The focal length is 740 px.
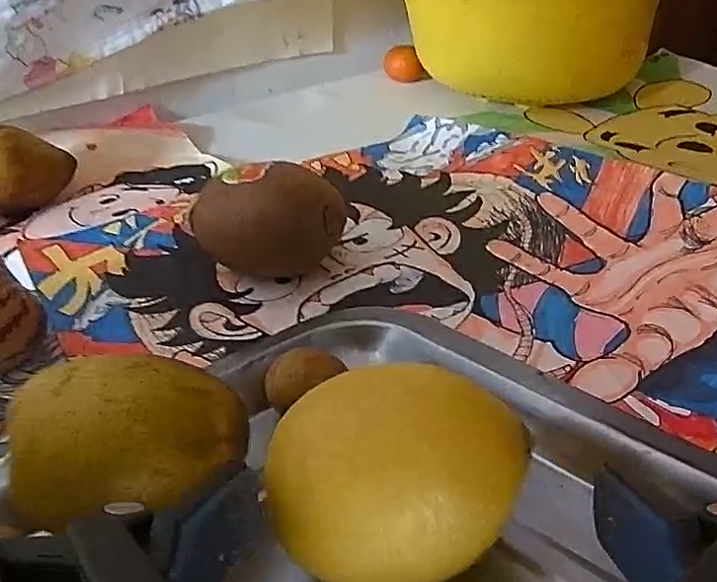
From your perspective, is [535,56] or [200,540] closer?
[200,540]

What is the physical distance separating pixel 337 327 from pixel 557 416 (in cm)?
9.1

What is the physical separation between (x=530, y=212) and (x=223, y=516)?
0.864ft

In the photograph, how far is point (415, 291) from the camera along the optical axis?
0.309m

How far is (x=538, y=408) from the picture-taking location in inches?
8.53

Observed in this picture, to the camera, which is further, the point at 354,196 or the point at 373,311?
the point at 354,196

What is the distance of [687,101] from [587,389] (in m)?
0.350

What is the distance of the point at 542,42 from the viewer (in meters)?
0.447

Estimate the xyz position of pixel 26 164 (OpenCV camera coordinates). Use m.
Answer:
(-0.195, -0.073, 0.396)

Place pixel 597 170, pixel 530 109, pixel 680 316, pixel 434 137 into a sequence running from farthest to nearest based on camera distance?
pixel 530 109
pixel 434 137
pixel 597 170
pixel 680 316

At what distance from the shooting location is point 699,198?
0.982 ft

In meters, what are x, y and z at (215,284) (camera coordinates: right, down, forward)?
(-0.064, -0.003, 0.325)

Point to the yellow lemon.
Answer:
[398,475]

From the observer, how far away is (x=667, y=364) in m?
0.244

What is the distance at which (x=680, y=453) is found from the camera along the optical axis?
0.608 ft

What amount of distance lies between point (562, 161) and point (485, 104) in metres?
0.168

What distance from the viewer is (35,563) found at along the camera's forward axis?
84 millimetres

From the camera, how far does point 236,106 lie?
0.553m
